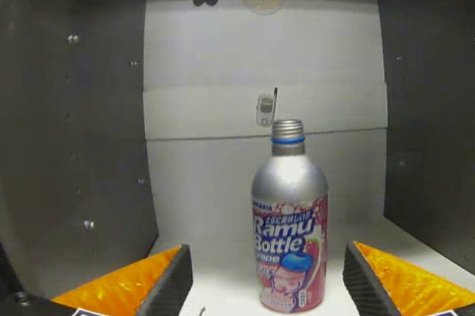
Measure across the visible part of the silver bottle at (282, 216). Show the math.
Physical size ≈ 6.0 cm
Endpoints: (252, 216), (328, 216)
Size in pixels = 328 − 252 = 76 px
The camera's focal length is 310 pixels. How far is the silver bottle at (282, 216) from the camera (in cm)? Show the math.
Distance = focal length × physical size / size in pixels = 310 × 6.0 / 76 = 24.5 cm
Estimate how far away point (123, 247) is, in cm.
26.0
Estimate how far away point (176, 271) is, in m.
0.117
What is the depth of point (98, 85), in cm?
24.7
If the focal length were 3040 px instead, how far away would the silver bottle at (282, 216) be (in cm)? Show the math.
Distance = focal length × physical size / size in pixels = 3040 × 6.0 / 76 = 240.0 cm
